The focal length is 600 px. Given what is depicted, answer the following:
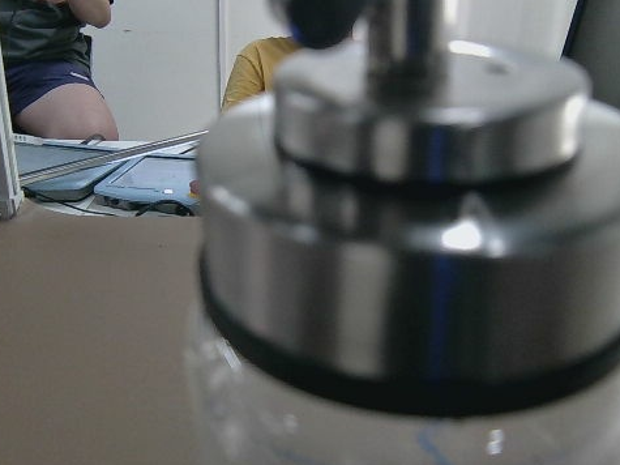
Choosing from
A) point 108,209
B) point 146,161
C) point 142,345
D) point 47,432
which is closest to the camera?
point 47,432

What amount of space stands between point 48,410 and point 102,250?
0.780 ft

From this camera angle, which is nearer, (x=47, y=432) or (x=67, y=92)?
(x=47, y=432)

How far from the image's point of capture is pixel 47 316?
1.590 feet

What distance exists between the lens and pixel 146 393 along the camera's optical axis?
403 millimetres

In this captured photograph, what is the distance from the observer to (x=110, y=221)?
2.183 ft

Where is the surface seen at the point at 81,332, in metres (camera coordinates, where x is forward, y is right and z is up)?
(0.467, -0.172, -0.075)

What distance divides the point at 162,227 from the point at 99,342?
220mm

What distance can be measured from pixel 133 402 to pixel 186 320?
0.102m

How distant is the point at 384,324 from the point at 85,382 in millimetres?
246

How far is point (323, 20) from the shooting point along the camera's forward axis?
0.199 meters

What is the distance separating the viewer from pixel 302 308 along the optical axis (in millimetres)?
268

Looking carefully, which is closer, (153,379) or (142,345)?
(153,379)

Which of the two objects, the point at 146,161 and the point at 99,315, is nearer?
the point at 99,315

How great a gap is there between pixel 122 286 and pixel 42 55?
126.5 centimetres

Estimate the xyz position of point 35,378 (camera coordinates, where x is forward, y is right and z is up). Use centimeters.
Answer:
(41.4, -18.3, -9.7)

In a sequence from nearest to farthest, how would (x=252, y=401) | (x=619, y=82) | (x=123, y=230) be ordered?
(x=252, y=401)
(x=123, y=230)
(x=619, y=82)

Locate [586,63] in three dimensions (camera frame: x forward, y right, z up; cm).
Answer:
(68.1, 32.0, 19.6)

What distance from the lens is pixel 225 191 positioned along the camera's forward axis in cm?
30.4

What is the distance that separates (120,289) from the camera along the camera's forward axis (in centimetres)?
53.1

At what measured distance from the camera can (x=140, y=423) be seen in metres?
0.377

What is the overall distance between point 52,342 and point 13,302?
7.7cm

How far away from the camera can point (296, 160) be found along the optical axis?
309mm
